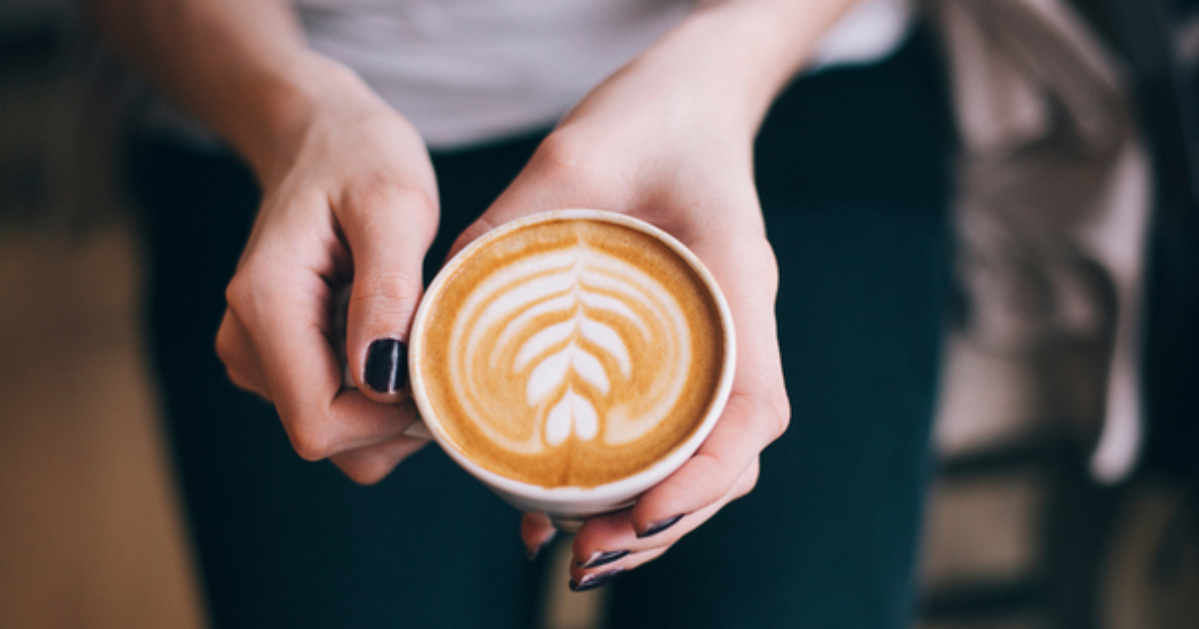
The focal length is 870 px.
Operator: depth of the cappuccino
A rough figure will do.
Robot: 270 mm
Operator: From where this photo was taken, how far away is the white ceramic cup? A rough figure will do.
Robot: 237 mm
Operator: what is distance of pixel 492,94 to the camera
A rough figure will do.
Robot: 394 mm
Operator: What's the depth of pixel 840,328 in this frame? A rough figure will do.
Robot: 371 mm
